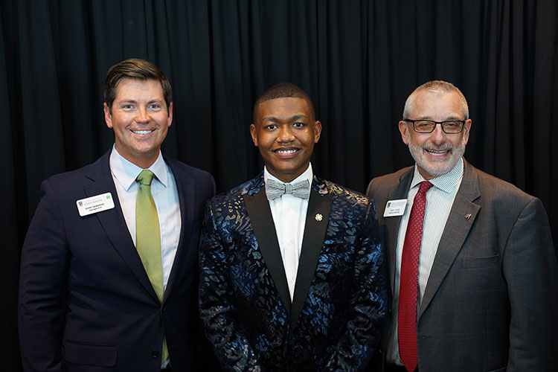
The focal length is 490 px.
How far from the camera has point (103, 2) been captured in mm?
2863

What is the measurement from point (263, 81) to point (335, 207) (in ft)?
4.14

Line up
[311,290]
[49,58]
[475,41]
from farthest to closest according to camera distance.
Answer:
[475,41], [49,58], [311,290]

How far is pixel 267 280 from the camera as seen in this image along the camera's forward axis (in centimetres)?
210

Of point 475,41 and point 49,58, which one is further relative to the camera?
point 475,41

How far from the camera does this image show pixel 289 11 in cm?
322

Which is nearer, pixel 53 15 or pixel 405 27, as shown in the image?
pixel 53 15

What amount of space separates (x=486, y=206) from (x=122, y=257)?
1665mm

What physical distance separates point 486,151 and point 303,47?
1.43 metres

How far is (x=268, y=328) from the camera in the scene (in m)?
2.10

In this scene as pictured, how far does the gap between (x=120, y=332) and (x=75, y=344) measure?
0.67 ft

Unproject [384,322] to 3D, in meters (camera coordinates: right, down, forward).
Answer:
(0.50, 0.65, 2.33)

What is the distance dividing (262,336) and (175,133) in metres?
1.42

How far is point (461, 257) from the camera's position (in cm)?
221

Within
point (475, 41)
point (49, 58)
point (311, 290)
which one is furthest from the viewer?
point (475, 41)

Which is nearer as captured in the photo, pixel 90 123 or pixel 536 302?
pixel 536 302

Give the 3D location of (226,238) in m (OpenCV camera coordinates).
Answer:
(-0.23, 0.23, 2.15)

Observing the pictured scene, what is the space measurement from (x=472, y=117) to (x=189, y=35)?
78.6 inches

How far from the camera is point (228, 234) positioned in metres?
2.16

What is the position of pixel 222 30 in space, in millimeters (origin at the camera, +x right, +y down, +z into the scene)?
(-358, -981, 3082)

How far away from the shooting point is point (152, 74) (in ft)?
7.68

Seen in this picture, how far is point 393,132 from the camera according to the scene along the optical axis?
3434 millimetres

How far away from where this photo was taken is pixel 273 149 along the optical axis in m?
2.19
